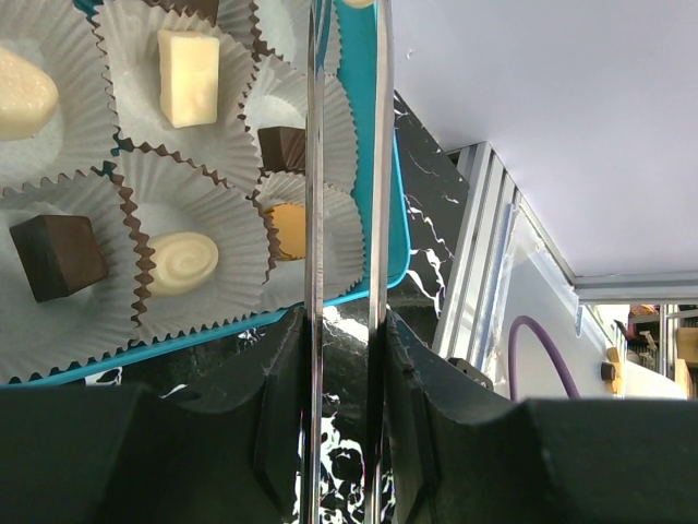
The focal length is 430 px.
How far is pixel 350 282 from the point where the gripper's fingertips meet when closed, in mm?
80

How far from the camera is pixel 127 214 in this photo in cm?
14.7

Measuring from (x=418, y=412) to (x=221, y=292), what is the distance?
0.129 metres

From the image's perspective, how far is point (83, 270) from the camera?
5.57 inches

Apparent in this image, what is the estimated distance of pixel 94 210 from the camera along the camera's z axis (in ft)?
0.484

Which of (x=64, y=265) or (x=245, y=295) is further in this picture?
(x=245, y=295)

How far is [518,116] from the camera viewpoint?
1.256ft

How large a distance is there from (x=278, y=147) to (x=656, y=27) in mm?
274

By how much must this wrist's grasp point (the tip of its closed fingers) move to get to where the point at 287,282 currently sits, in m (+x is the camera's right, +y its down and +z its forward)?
(-0.030, -0.011, 0.069)

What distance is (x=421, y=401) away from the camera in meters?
0.081

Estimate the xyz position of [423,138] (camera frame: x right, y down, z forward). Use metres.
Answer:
(0.059, -0.103, 0.342)

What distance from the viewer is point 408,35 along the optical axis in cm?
33.5

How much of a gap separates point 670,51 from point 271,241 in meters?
0.316

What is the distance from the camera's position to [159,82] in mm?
174

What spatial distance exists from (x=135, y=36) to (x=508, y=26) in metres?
0.265

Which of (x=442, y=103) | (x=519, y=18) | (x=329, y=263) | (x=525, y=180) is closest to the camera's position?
(x=329, y=263)

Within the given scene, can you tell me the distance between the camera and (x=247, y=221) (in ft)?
0.618

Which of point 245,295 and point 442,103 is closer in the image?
point 245,295

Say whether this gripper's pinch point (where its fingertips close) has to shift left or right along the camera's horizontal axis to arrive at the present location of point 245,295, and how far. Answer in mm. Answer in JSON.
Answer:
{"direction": "left", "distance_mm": 44}

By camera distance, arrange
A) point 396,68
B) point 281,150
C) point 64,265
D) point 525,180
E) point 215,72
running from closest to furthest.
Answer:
point 64,265, point 215,72, point 281,150, point 396,68, point 525,180

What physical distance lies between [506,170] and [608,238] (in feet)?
0.561

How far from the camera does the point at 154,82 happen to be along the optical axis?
6.80 inches

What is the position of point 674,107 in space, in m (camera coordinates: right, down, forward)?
(0.258, -0.126, 0.336)

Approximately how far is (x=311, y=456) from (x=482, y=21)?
0.320 meters

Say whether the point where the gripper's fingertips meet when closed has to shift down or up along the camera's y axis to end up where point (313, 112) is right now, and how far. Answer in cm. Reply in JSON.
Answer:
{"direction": "up", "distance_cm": 7.1}

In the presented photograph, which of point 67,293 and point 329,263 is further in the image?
point 329,263

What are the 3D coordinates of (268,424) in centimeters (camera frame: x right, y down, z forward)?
(-1.6, 3.2, 8.5)
